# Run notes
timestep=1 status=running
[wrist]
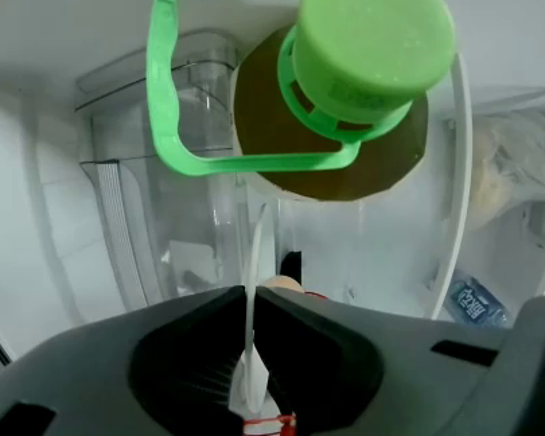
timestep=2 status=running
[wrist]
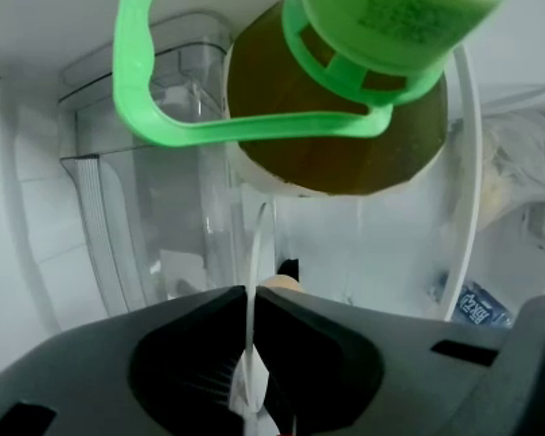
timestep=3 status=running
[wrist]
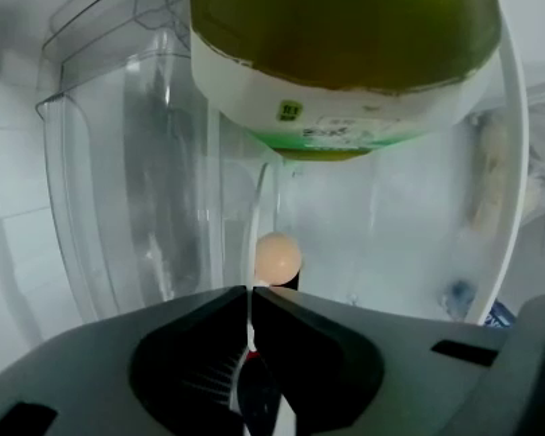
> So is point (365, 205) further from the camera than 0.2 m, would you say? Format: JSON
{"result": true}
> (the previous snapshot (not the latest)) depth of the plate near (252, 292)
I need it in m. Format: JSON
{"result_m": 0.105}
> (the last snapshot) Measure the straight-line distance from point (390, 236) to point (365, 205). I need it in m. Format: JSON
{"result_m": 0.079}
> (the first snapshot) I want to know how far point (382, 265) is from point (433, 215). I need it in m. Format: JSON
{"result_m": 0.156}
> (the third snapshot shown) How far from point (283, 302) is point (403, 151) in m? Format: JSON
{"result_m": 0.347}
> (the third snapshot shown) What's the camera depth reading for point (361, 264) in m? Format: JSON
{"result_m": 0.387}
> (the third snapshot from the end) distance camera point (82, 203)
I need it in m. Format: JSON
{"result_m": 0.145}
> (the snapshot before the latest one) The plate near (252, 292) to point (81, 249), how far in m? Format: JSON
{"result_m": 0.166}
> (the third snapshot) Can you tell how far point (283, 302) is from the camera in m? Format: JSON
{"result_m": 0.094}
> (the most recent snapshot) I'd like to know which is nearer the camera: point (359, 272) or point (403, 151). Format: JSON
{"result": "point (403, 151)"}
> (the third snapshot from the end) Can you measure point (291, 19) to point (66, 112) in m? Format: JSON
{"result_m": 0.202}
